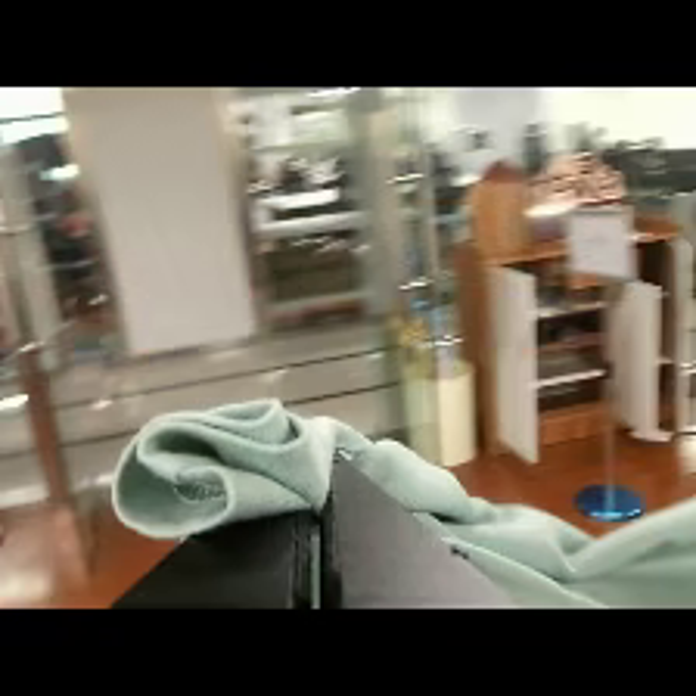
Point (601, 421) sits 2887 mm from the camera.
